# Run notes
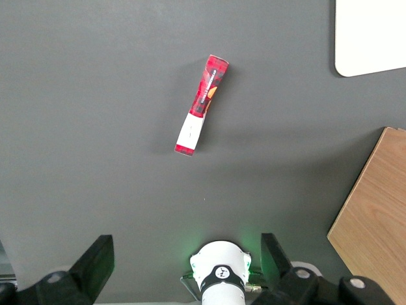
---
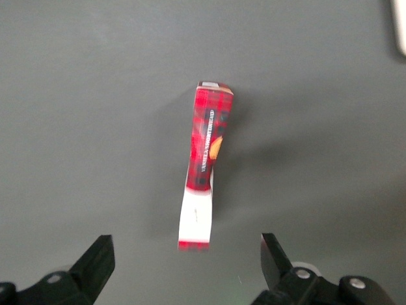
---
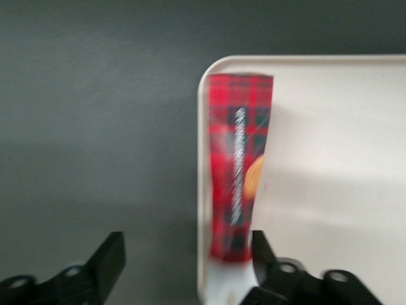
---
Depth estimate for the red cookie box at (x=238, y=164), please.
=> 6.7 in
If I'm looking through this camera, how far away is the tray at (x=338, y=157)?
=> 9.9 in
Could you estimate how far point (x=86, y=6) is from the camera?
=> 10.1 in
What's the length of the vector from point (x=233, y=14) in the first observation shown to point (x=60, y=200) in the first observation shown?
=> 26.3 in
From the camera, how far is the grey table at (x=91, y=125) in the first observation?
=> 25.1 in
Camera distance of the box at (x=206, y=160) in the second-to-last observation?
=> 11.8 in
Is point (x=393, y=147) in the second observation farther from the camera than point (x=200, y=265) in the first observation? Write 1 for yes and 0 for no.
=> 0
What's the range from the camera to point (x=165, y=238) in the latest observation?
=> 10.8 in
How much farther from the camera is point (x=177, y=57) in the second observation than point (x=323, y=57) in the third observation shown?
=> 4.1 in
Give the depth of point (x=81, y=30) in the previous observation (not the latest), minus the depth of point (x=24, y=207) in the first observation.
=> -15.6 in
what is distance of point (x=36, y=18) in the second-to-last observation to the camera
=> 12.9 in
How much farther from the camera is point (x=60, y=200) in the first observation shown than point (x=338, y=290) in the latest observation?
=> 24.8 in
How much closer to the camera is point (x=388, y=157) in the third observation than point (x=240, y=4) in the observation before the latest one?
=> 3.2 in
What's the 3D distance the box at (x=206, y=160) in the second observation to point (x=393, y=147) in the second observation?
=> 12.5 in
